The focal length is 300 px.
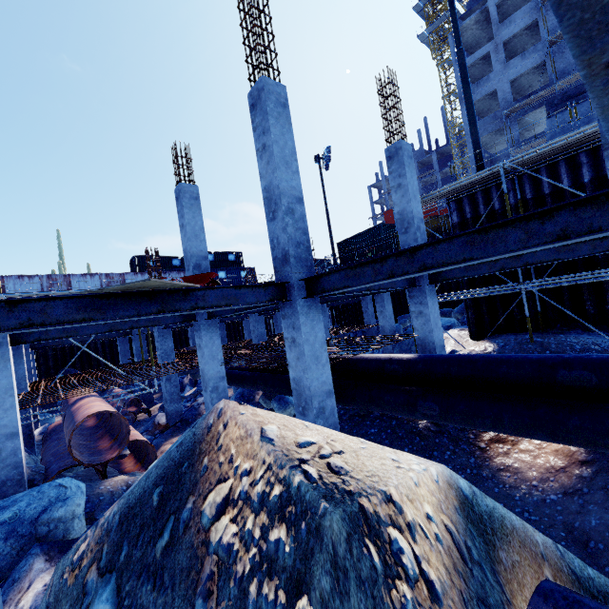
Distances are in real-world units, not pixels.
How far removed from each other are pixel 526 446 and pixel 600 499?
63.5 inches

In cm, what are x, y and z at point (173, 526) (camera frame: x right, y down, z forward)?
(-80, 136, 186)

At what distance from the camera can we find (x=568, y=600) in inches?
56.0

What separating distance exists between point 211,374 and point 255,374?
2.34 metres

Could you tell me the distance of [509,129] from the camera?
1203 inches

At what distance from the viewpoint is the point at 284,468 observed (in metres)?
1.61

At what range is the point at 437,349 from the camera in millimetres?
9148

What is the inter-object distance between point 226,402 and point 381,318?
15.1m

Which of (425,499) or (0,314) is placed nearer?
(425,499)

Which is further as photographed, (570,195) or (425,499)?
(570,195)

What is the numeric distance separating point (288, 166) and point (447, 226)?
64.8 feet

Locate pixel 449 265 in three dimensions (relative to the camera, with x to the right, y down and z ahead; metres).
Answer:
(1.80, -0.49, 3.78)

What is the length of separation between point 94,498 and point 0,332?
4.86m

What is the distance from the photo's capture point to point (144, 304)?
14.6 ft

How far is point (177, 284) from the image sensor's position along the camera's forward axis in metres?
4.24

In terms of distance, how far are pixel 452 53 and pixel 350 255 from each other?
2660 cm

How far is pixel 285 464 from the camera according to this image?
1.62m

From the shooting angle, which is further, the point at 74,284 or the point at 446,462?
the point at 74,284

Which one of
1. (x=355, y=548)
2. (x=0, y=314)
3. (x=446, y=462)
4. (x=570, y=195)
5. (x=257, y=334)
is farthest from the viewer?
(x=257, y=334)

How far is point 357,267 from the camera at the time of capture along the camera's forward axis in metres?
5.06

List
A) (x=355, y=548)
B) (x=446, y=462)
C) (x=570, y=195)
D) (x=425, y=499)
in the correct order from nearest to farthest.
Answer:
(x=355, y=548)
(x=425, y=499)
(x=446, y=462)
(x=570, y=195)

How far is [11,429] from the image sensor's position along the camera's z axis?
674 cm

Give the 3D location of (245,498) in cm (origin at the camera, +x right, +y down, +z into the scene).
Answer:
(-32, 106, 166)
